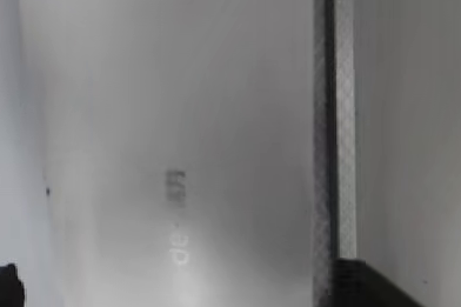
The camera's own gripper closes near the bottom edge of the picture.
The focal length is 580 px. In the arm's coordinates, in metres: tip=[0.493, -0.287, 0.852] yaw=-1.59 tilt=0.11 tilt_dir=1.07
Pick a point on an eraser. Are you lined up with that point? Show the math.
Eraser: at (172, 154)
Spot straight below the gripper: (180, 263)
Error right in the image ~ -0.002 m
Error up in the image ~ 0.027 m
Image right, in the arm's axes = (cos(yaw), sin(yaw)) = (cos(-1.59), sin(-1.59)) = (-0.019, -1.000)
Image up, in the arm's axes = (-sin(yaw), cos(yaw)) = (1.000, -0.019)
Move = error right * image right + error up * image up = -0.002 * (-0.019, -1.000) + 0.027 * (1.000, -0.019) = (0.027, 0.001) m
Goal = tip + move = (0.493, -0.287) + (0.027, 0.001) = (0.520, -0.286) m
Distance to move = sqrt(0.027**2 + 0.001**2) = 0.027 m
Lined up (within 0.02 m)? 0.027 >= 0.02, so no
